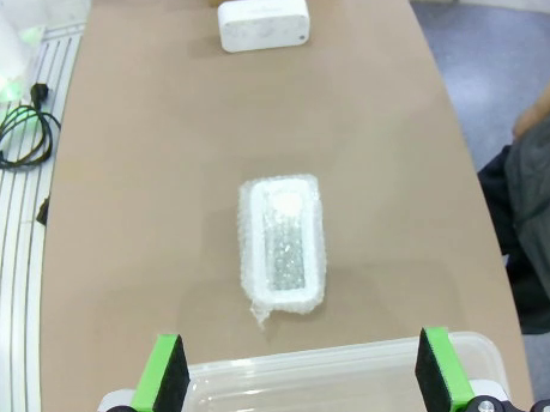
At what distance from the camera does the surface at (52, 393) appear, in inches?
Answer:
Its depth is about 17.6 inches.
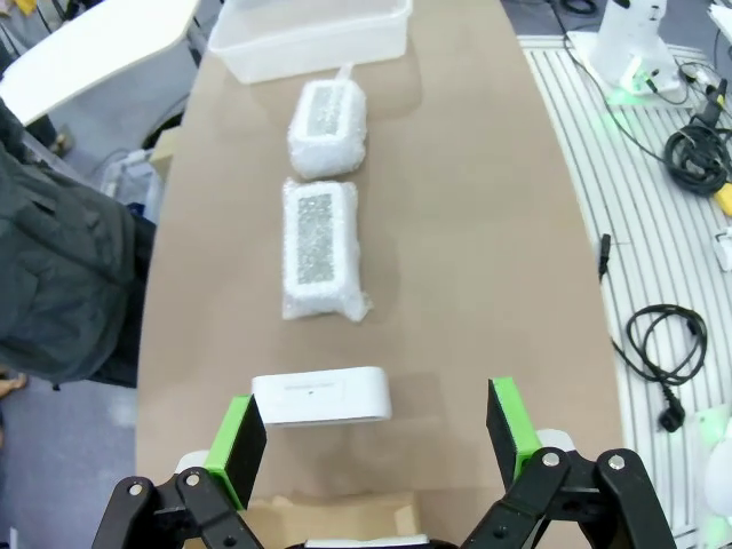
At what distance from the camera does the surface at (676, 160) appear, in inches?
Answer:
Its depth is about 24.0 inches.
